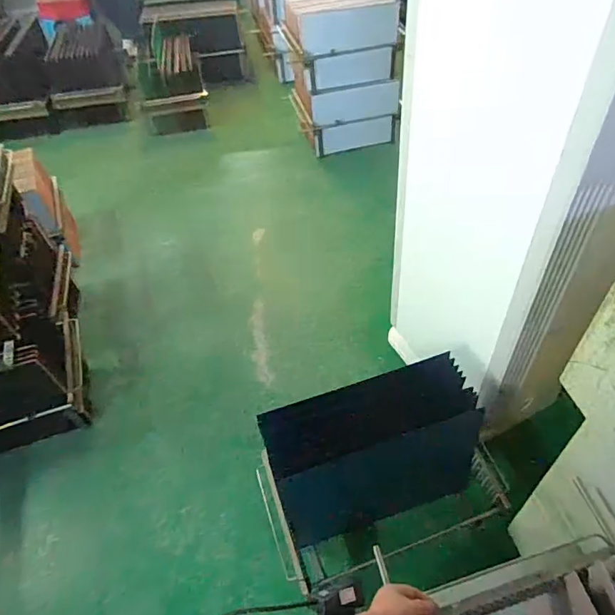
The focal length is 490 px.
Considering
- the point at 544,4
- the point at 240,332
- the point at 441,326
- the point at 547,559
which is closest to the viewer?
the point at 544,4

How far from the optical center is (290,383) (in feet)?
6.846

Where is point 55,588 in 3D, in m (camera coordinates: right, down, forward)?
(-0.723, 0.818, 1.402)

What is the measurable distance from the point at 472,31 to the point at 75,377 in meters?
1.572

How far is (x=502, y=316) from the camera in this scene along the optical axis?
1.238 meters

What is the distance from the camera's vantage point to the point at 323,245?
8.484ft

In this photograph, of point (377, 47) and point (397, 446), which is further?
point (377, 47)

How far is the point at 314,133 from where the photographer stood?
2836 millimetres

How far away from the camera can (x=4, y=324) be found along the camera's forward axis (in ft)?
5.019

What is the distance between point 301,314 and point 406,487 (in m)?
0.995

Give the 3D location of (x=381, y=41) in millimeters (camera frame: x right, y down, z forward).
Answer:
(368, -1262, 2434)

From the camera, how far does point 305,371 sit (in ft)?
6.855

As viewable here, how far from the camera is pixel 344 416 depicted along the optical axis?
1436 mm

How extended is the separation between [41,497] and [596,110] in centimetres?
185.0

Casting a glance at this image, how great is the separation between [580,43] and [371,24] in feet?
6.177

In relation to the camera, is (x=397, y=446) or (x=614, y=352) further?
(x=397, y=446)

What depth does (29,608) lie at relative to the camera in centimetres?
136.0

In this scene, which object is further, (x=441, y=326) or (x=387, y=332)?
(x=387, y=332)

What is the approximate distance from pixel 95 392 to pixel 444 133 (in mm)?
1557

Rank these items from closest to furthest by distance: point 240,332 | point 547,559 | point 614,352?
point 614,352 → point 547,559 → point 240,332

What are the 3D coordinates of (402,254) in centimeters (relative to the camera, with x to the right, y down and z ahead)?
(32.1, -16.9, 161.5)

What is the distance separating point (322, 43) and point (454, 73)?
64.99 inches

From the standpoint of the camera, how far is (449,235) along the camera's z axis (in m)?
1.329
